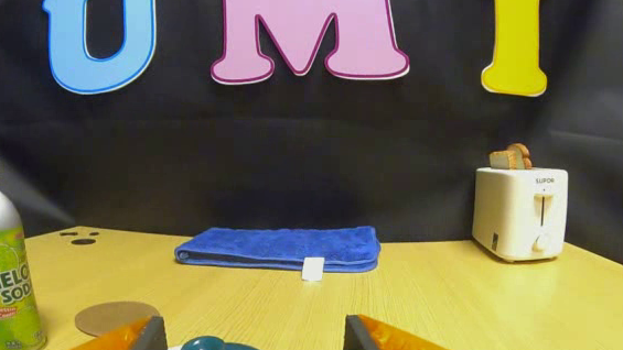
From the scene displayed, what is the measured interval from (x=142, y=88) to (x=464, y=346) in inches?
31.13

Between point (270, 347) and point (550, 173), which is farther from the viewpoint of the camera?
point (550, 173)

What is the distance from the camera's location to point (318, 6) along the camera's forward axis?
62.3 centimetres

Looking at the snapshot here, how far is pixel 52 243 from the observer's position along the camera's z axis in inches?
25.48

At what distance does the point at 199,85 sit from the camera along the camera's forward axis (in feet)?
2.282

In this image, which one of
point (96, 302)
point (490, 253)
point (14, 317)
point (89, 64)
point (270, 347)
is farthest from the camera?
point (89, 64)

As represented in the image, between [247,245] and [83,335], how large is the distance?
0.394 m

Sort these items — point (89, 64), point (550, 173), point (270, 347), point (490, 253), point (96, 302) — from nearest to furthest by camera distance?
point (270, 347) < point (96, 302) < point (550, 173) < point (490, 253) < point (89, 64)

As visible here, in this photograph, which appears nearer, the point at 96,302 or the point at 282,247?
the point at 96,302

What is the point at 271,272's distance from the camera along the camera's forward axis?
1.826ft

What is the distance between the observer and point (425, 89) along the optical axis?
2.118 feet

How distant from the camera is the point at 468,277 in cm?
48.4

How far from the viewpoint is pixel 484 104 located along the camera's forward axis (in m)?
0.633

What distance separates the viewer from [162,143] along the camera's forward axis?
73.9 cm

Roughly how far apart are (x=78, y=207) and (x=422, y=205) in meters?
0.868

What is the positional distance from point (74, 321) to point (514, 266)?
0.633m

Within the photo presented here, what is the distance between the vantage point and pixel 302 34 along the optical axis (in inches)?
25.41

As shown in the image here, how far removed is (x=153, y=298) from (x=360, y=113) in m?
0.519

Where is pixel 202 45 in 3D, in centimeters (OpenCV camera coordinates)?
(-22.1, -31.1, 67.1)

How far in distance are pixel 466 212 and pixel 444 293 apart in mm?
324

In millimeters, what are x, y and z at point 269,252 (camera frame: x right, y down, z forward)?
(-71, 155, 605)

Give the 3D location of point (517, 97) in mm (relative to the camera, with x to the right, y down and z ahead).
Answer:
(423, -172, 614)

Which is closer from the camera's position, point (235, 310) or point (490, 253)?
point (235, 310)
